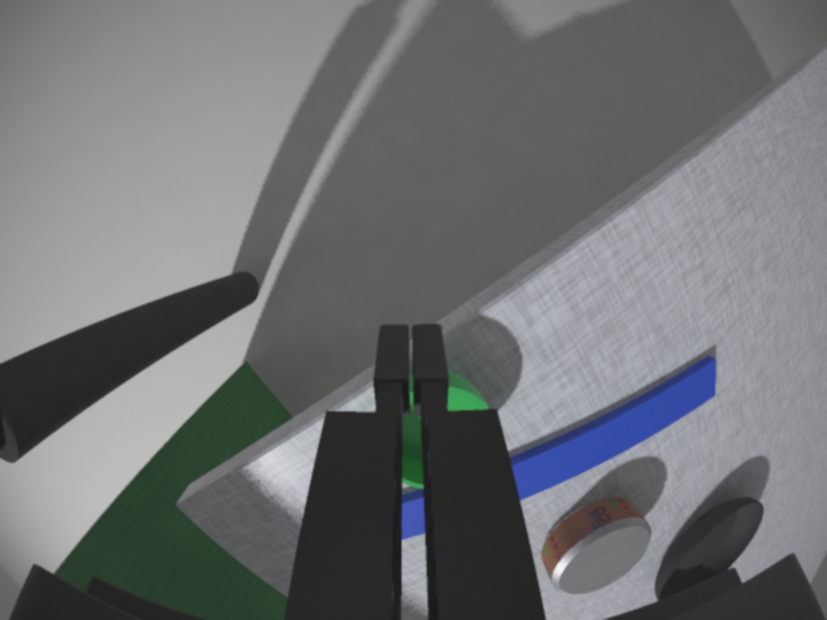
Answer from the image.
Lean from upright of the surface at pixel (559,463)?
90°.
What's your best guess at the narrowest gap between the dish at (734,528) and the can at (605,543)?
72 mm.
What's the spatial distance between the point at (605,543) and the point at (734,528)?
265 mm.
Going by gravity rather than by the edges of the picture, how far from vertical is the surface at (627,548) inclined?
90°.
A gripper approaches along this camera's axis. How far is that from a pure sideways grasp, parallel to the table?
77°.
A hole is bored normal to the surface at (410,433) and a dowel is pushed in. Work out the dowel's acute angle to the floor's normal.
0°.
